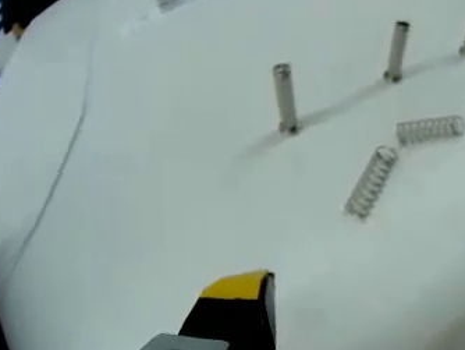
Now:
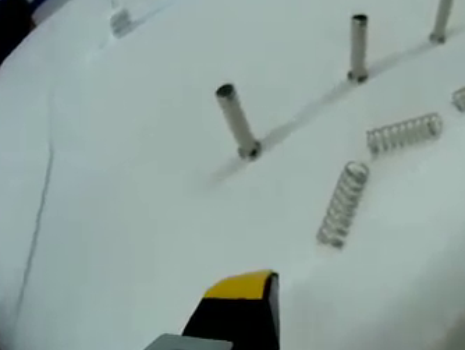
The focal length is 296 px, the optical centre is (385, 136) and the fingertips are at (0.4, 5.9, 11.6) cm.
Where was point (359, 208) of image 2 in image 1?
[385, 187]
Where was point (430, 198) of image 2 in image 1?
[448, 188]
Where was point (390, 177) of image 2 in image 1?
[415, 166]
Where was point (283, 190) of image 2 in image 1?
[317, 165]
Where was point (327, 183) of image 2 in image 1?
[358, 163]
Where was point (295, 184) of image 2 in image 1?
[329, 161]
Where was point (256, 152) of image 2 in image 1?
[296, 129]
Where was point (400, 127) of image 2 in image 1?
[427, 124]
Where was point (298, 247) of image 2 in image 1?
[326, 216]
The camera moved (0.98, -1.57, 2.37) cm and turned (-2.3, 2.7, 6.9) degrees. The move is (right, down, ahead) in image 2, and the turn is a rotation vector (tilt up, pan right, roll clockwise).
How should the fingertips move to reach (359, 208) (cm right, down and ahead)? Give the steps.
In image 1: (385, 187)
Lens distortion: small
With the camera's turn undone = (385, 187) rotated by (2.3, -2.7, -6.9) degrees = (377, 175)
Parallax in y = 175 - 208 = -33 px
Pixels from centre = 175 - 136 = 39 px
Depth = (focal length * move down - pixels from centre * move ahead) / parallax = (296 * (-1.57) - 39 * 2.37) / (-33) = (-464.72 - 92.43) / (-33) = -557.15 / (-33) = 16.9 cm
Right of the camera = (x - centre x) * depth / focal length = (359 - 385) * 16.9 / 296 = -1.5 cm
Down from the camera = (y - centre y) * depth / focal length = (208 - 136) * 16.9 / 296 = 4.1 cm
Offset = (right, down, depth) - fingertips = (-1.5, 4.1, 16.9) - (0.4, 5.9, 11.6) = (-1.9, -1.8, 5.3) cm
Between the fingers? no
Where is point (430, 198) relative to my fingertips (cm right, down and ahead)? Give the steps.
In image 1: (448, 188)
Lens distortion: small
With the camera's turn undone = (448, 188) rotated by (2.3, -2.7, -6.9) degrees = (438, 168)
Parallax in y = 168 - 198 = -30 px
Pixels from centre = 168 - 136 = 32 px
Depth = (focal length * move down - pixels from centre * move ahead) / parallax = (296 * (-1.57) - 32 * 2.37) / (-30) = (-464.72 - 75.84) / (-30) = -540.56 / (-30) = 18.0 cm
Right of the camera = (x - centre x) * depth / focal length = (430 - 385) * 18.0 / 296 = 2.7 cm
Down from the camera = (y - centre y) * depth / focal length = (198 - 136) * 18.0 / 296 = 3.8 cm
Offset = (right, down, depth) - fingertips = (2.7, 3.8, 18.0) - (0.4, 5.9, 11.6) = (2.3, -2.1, 6.4) cm
Between the fingers? no
